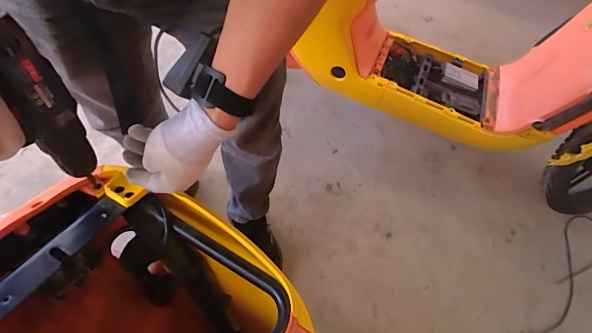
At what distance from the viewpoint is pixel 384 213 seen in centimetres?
106.2

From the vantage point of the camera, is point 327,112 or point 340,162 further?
point 327,112

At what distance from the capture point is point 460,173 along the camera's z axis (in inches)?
45.54

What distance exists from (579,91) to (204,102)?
2.552 ft

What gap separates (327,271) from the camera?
3.381 ft

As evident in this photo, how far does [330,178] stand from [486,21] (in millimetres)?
997

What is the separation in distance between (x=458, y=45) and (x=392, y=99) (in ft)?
2.20

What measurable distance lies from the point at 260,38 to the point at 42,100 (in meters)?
0.21

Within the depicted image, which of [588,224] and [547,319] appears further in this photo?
[588,224]

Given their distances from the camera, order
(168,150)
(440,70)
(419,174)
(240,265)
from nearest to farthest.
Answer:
(168,150) < (240,265) < (440,70) < (419,174)

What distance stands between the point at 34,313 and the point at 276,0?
0.47 metres

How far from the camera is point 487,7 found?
152.7cm

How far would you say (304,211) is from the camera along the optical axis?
1085 mm

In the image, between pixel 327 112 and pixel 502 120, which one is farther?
pixel 327 112

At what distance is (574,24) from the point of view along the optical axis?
0.84 m

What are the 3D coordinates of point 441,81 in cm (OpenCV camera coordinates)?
(41.2, -24.3, 101.3)

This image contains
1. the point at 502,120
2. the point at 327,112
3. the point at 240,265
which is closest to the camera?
the point at 240,265

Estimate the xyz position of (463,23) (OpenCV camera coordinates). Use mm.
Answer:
(693, -593, 1460)

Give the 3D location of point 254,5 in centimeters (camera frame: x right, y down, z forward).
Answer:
(-3.3, -13.2, 28.8)

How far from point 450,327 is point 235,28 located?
3.022 ft

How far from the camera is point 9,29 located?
296 millimetres

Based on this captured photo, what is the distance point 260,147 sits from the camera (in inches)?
24.66

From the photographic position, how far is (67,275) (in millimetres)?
415
